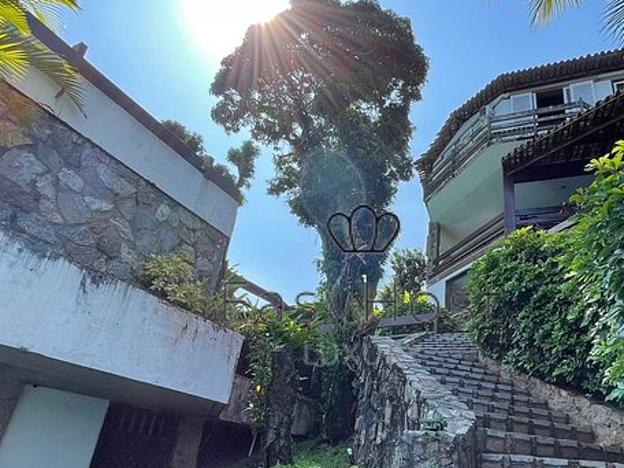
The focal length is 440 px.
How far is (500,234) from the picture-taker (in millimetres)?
13057

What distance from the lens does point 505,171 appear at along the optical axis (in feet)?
41.7

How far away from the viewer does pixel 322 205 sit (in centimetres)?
1368

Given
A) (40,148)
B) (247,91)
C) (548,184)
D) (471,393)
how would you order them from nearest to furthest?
(471,393)
(40,148)
(548,184)
(247,91)

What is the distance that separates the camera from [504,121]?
46.1 ft

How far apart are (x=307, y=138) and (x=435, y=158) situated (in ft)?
19.6

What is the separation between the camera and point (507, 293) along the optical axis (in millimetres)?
6002

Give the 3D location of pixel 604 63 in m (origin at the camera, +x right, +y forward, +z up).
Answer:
(9.48, 14.00, 5.45)

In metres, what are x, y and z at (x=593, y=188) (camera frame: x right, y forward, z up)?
(1.94, 2.90, 0.31)

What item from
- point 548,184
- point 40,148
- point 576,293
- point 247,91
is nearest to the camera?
point 576,293

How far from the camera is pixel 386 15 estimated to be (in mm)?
15969

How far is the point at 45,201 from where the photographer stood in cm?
598

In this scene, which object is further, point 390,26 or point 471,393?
point 390,26

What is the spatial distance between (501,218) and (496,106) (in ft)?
14.4

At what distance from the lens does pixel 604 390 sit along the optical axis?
12.2ft

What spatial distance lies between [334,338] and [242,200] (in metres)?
3.15

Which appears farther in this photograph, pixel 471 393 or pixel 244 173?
pixel 244 173

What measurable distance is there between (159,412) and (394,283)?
22.7 feet

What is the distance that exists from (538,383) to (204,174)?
609 cm

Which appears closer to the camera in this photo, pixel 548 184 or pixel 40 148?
pixel 40 148

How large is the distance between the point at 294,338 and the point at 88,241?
312 centimetres

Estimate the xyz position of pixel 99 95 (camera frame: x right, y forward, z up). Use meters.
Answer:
(-2.88, 6.82, 1.87)

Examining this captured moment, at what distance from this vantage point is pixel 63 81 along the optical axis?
241 inches
